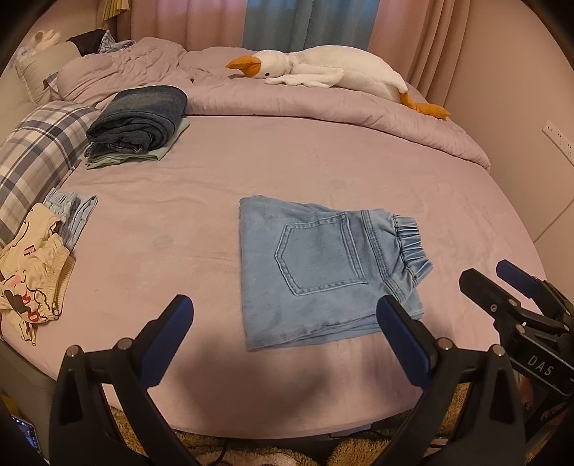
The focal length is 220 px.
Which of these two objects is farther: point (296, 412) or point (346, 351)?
point (346, 351)

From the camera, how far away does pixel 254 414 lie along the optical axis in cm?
17.3

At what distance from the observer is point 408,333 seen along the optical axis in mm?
77

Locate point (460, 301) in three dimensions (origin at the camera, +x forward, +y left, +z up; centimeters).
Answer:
(27.6, -29.4, -11.2)

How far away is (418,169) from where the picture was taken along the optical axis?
0.516m

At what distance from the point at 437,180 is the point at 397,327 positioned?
58.0 cm

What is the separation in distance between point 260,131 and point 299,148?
0.394 feet

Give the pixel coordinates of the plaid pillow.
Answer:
[36,151]

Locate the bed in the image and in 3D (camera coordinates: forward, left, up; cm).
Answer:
(323, 165), at (44.8, -7.7, 14.7)

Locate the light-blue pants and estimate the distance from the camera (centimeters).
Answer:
(323, 265), 27.1 centimeters

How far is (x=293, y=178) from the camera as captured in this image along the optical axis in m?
0.407

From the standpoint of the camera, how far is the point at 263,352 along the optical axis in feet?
0.717

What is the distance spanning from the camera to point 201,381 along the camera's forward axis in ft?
0.614

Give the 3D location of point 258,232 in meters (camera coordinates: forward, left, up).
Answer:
(0.294, 0.038, 0.003)

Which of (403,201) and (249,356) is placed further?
(403,201)

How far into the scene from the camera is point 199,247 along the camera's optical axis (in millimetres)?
292

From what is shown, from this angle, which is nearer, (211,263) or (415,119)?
(211,263)

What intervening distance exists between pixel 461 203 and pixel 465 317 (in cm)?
34.3

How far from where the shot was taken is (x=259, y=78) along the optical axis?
0.686 metres

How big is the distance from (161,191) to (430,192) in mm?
585
